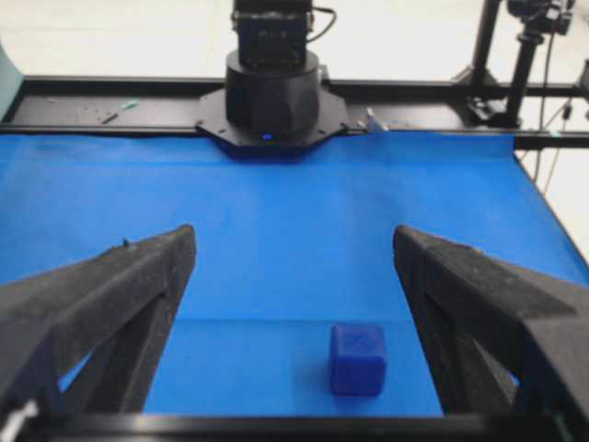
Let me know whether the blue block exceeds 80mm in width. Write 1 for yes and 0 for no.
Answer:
0
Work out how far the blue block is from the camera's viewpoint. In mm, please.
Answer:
From the look of it, the blue block is 414mm from the camera.
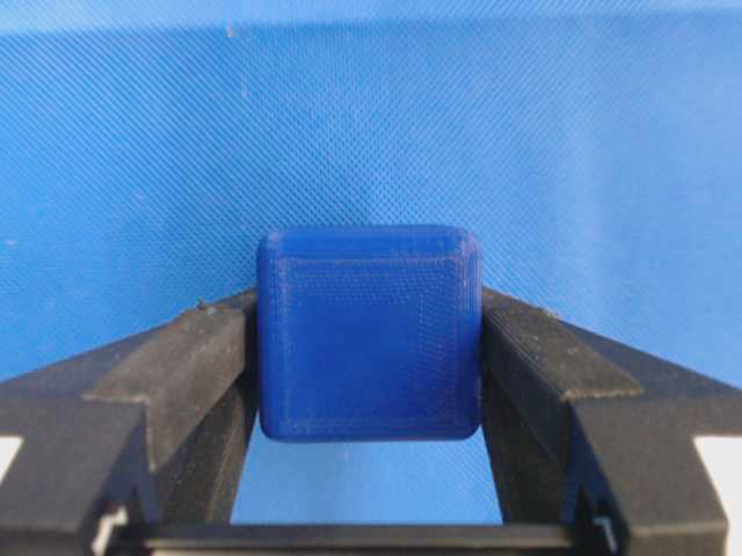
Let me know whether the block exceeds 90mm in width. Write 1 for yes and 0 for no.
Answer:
0
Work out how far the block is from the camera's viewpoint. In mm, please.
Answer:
From the look of it, the block is 128mm from the camera.
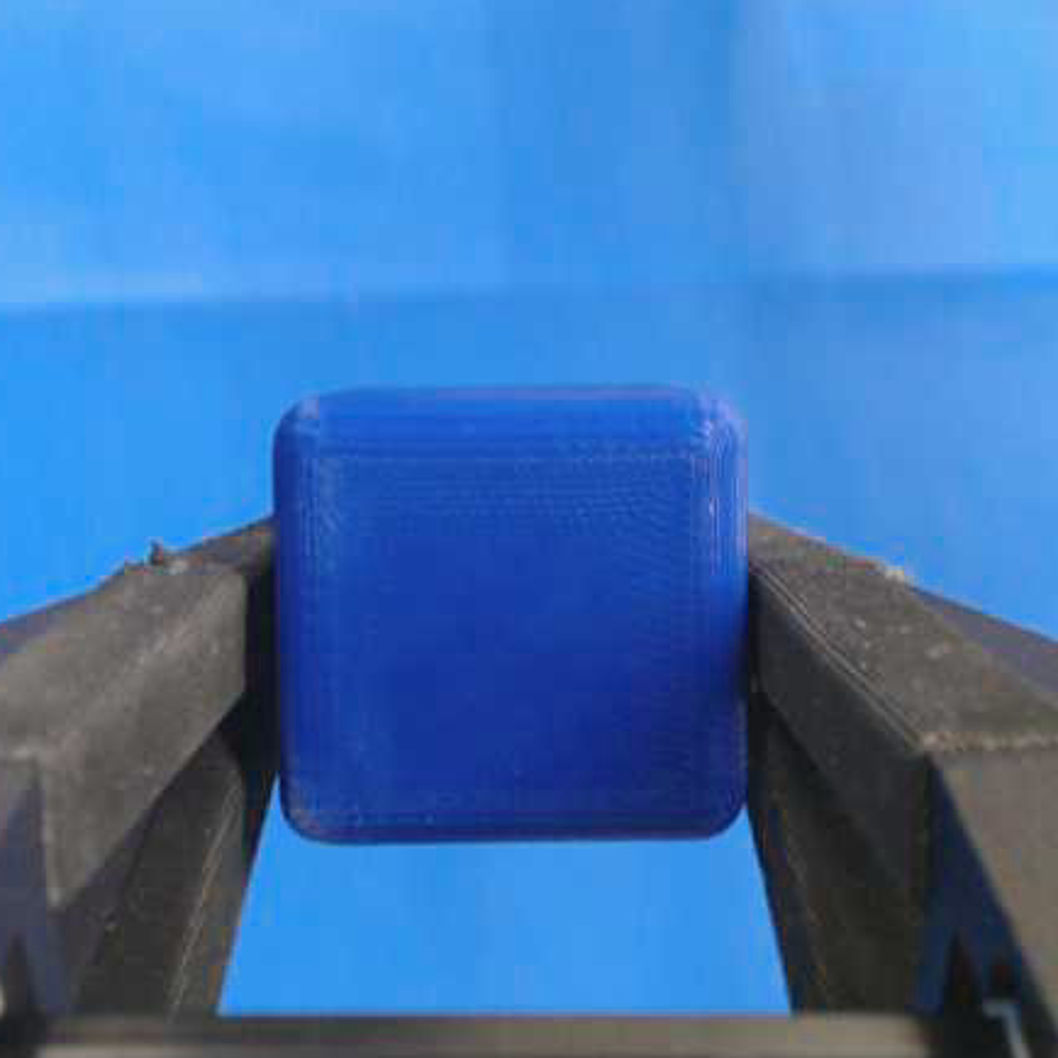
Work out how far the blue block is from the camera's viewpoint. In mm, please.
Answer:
From the look of it, the blue block is 137mm from the camera.
